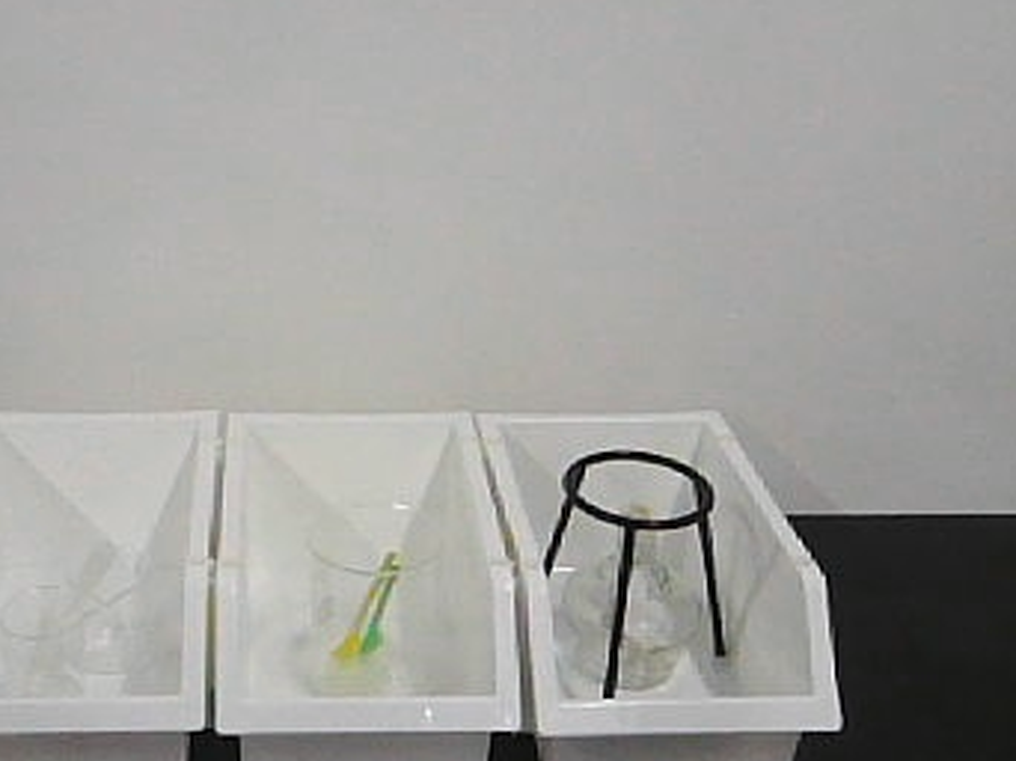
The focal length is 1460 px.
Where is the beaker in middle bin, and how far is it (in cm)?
(357, 575), 93.6 cm
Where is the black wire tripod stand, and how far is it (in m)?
(607, 456), 0.914 m
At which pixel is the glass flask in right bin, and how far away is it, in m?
(660, 643), 0.858 m
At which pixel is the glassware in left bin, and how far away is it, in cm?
(51, 637), 87.5 cm
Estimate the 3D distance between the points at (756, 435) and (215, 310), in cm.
37.8
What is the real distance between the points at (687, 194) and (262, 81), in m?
0.28
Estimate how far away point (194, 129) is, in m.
0.90
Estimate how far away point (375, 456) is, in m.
0.92
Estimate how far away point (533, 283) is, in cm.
94.7
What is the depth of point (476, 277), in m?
0.95
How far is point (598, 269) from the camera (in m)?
0.94
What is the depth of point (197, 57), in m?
0.89
